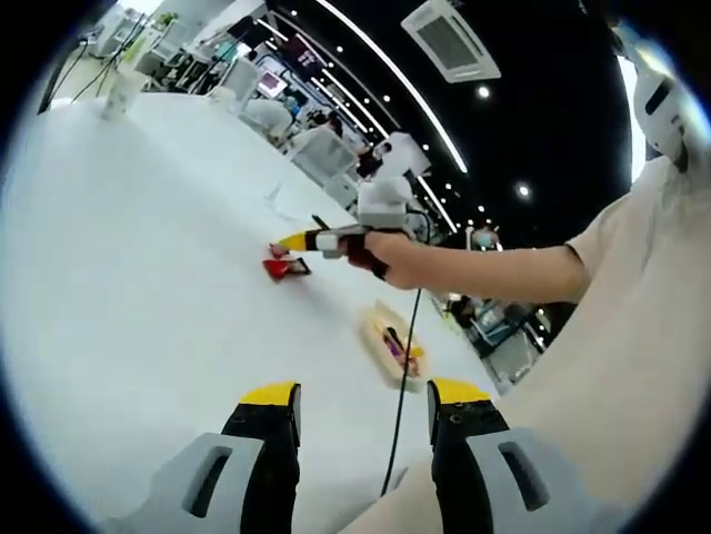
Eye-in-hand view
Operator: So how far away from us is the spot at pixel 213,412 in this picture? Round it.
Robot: 14 centimeters
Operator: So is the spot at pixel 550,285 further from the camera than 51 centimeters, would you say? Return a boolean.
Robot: false
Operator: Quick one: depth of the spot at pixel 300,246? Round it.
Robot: 34 centimeters
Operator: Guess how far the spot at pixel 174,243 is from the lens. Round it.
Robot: 20 centimeters
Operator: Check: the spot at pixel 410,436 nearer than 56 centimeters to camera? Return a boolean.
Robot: true
